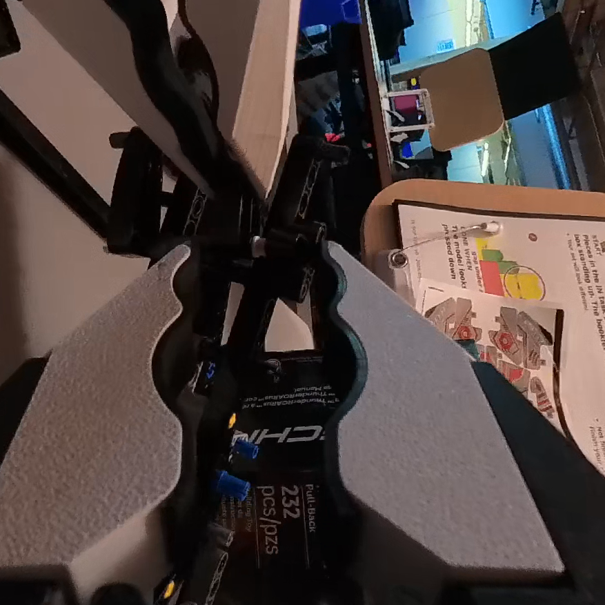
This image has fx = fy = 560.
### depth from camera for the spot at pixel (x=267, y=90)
Approx. 0.121 metres

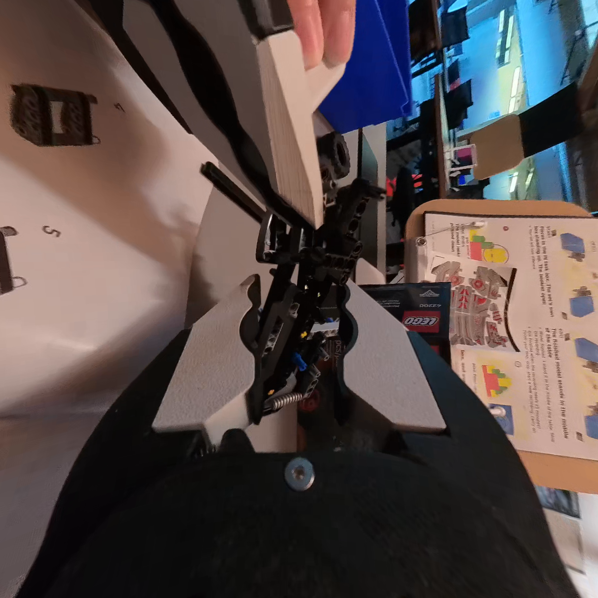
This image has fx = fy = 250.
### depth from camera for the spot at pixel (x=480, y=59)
Approx. 4.466 metres

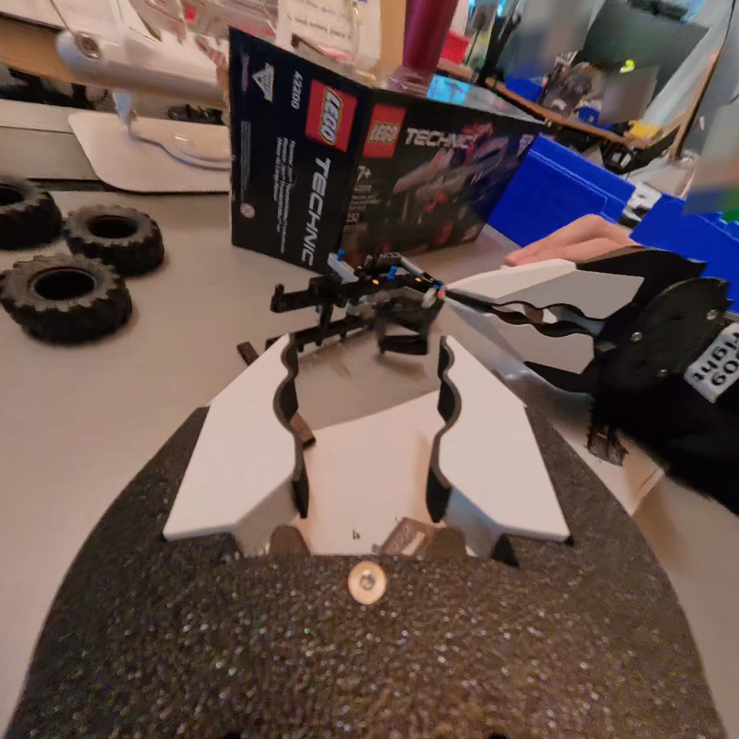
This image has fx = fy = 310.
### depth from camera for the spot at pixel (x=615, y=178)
Approx. 0.513 metres

